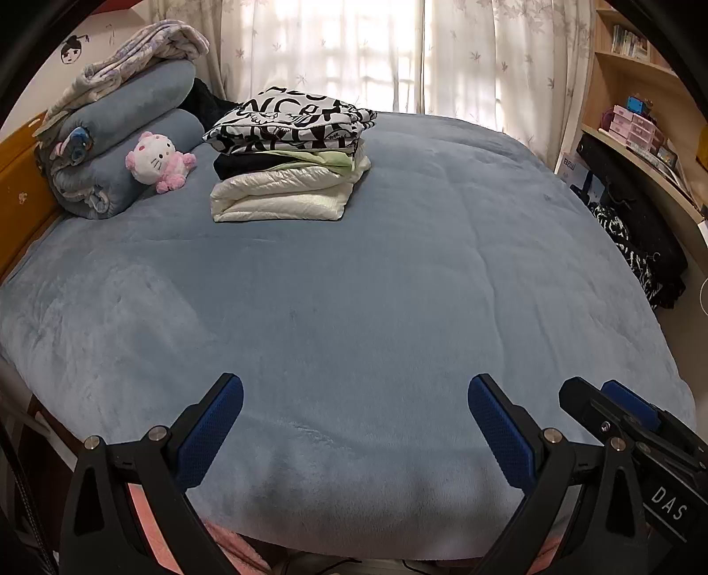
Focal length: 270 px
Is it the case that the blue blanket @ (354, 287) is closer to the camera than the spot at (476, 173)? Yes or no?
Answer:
Yes.
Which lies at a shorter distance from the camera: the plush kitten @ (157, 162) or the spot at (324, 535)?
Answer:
The spot at (324, 535).
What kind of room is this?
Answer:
It looks like a bedroom with a curtained window and wooden shelves.
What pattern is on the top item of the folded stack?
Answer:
It has bold black and white lettering.
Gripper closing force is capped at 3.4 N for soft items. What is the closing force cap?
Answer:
The closing force is capped at 3.4 N.
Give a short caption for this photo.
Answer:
A gripper faces a neatly covered bed with folded bedding and a plush toy on it.
